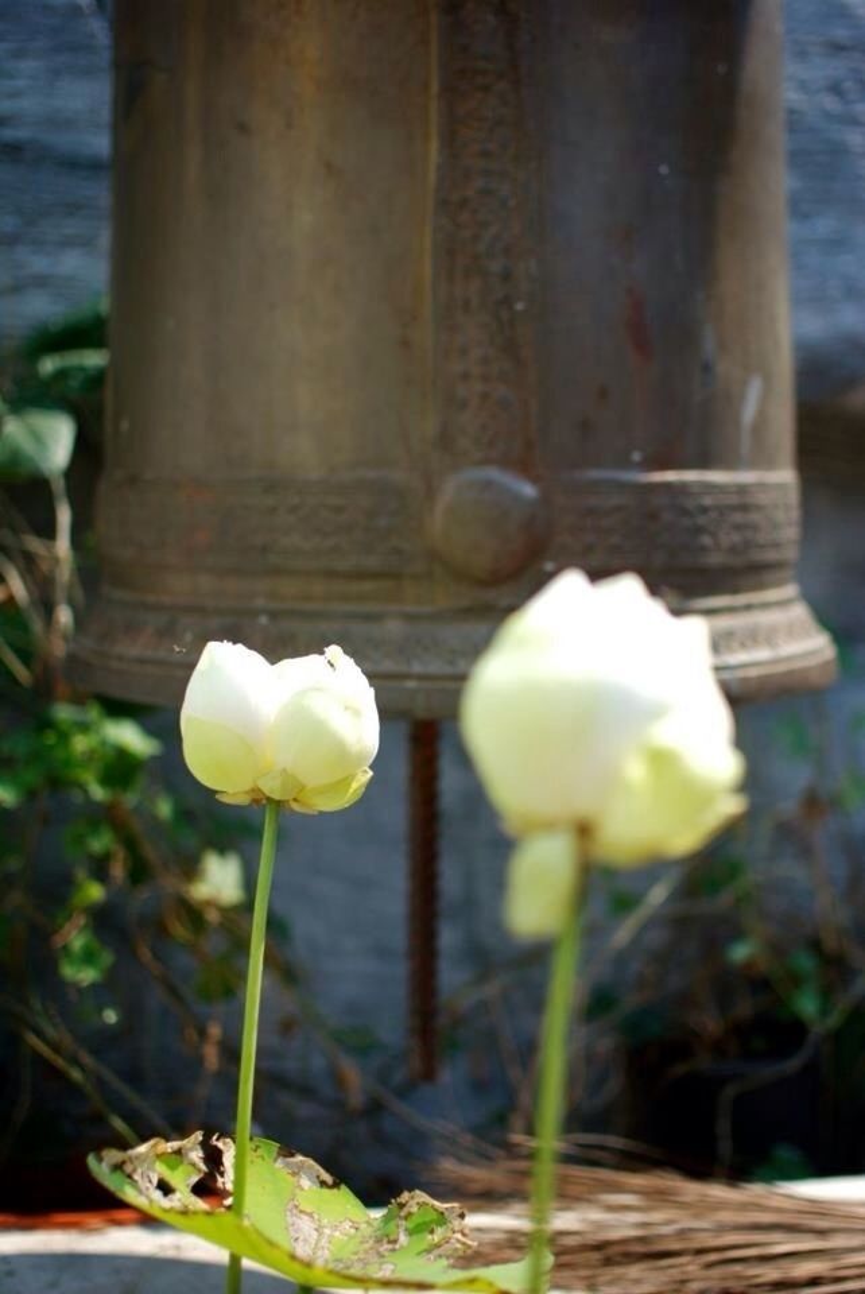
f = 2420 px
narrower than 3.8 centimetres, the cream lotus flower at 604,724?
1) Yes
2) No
2
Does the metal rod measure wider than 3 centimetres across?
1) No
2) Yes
1
